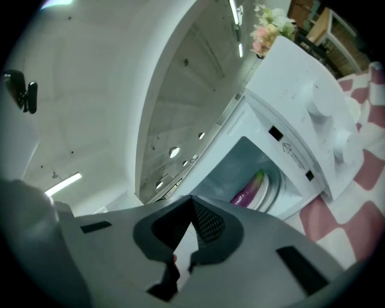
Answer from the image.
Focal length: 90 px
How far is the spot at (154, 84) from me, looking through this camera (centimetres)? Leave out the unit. 100.6
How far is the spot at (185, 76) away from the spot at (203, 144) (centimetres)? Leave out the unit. 381.2
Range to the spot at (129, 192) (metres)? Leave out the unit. 2.543
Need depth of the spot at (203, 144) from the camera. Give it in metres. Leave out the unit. 5.412
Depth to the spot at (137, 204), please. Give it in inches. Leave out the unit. 98.1
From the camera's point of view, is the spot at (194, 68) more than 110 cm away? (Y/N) Y
